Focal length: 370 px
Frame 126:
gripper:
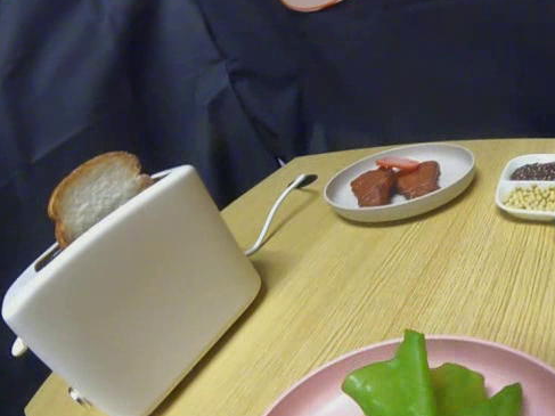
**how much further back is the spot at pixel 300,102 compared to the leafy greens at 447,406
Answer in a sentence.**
With the leafy greens at 447,406 set to zero depth, the spot at pixel 300,102 sits at 0.911 m.

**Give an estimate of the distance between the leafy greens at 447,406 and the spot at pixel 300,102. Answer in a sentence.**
From the leafy greens at 447,406 to the spot at pixel 300,102 it is 1.017 m.

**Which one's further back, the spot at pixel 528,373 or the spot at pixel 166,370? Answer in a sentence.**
Between the spot at pixel 528,373 and the spot at pixel 166,370, the more distant from the lens is the spot at pixel 166,370.

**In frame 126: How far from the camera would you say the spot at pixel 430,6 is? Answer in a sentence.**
From the lens, the spot at pixel 430,6 is about 0.599 m away.

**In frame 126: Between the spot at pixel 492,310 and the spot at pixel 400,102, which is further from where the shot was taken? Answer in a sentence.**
In terms of distance to the camera, between the spot at pixel 400,102 and the spot at pixel 492,310 the larger belongs to the spot at pixel 400,102.

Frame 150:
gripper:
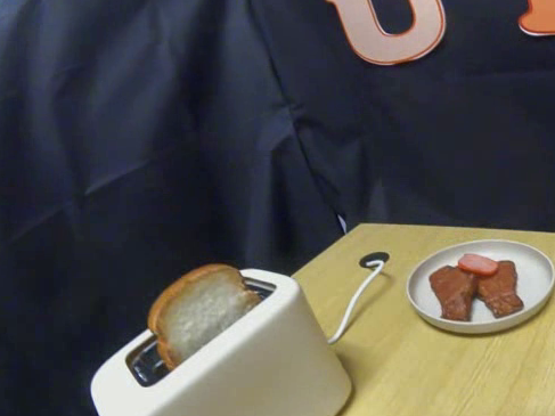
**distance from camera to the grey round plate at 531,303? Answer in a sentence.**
The estimated depth of the grey round plate at 531,303 from the camera is 0.363 m.

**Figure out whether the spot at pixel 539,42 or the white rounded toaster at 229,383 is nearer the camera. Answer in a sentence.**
Looking at the white rounded toaster at 229,383 and the spot at pixel 539,42, what sits nearer the lens is the white rounded toaster at 229,383.

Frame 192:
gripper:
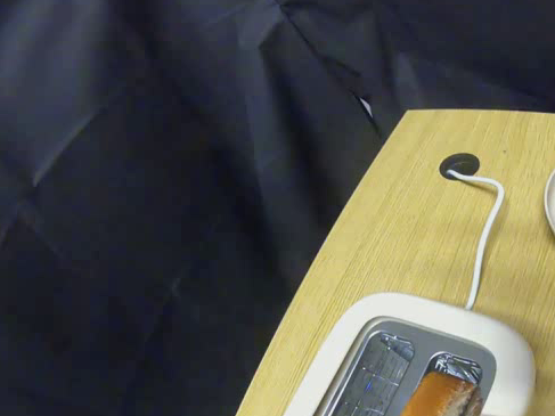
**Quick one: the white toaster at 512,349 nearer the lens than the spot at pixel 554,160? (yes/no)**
yes

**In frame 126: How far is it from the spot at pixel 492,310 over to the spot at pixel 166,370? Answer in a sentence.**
The spot at pixel 492,310 and the spot at pixel 166,370 are 0.284 m apart.

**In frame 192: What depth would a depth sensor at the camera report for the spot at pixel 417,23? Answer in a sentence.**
Measured from the camera, the spot at pixel 417,23 is 0.668 m away.

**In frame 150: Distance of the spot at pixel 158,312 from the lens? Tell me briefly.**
The depth of the spot at pixel 158,312 is 0.258 m.

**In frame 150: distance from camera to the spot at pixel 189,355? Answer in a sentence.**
The camera sees the spot at pixel 189,355 at a depth of 0.265 m.

